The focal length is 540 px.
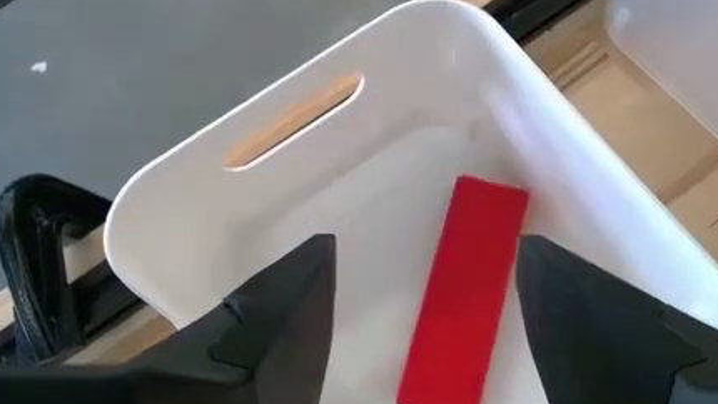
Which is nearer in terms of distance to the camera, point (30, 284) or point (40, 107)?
point (30, 284)

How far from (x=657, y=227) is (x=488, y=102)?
0.080 meters

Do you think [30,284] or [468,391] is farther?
[30,284]

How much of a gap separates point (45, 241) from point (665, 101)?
0.278m

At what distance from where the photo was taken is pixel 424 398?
201 millimetres

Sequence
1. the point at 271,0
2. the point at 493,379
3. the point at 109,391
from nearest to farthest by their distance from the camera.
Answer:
the point at 109,391
the point at 493,379
the point at 271,0

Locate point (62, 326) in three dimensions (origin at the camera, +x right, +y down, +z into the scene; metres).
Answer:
(-0.119, 0.050, 0.225)

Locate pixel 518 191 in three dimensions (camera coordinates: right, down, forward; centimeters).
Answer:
(6.4, -0.5, 21.5)

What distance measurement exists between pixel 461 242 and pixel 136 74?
130.7 cm

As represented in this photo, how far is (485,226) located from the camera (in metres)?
0.214

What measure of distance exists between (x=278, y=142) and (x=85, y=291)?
105 millimetres

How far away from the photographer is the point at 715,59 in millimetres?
194

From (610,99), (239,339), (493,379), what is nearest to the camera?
(239,339)

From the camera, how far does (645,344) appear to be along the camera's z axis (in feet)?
0.216

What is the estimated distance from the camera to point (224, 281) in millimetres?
235

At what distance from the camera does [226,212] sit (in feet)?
0.692

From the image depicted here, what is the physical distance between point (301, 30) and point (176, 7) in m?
0.349

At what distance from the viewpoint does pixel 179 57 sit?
4.361 feet

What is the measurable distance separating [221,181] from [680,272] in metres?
0.149

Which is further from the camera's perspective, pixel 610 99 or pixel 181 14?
pixel 181 14

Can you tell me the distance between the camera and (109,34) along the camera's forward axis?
1385mm

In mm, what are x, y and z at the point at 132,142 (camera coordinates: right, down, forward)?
(-526, -140, 1278)

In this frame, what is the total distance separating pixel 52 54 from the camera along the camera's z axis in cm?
139.4
